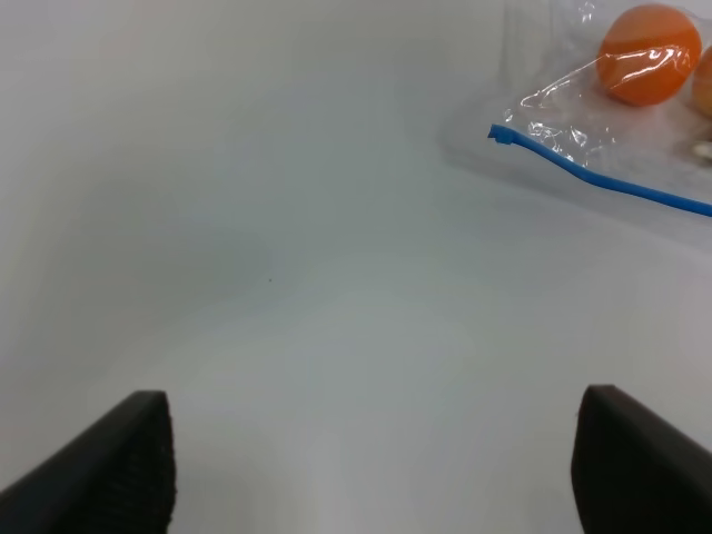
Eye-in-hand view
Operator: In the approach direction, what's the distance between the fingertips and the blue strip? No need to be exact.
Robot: 282mm
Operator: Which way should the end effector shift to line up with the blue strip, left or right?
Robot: right
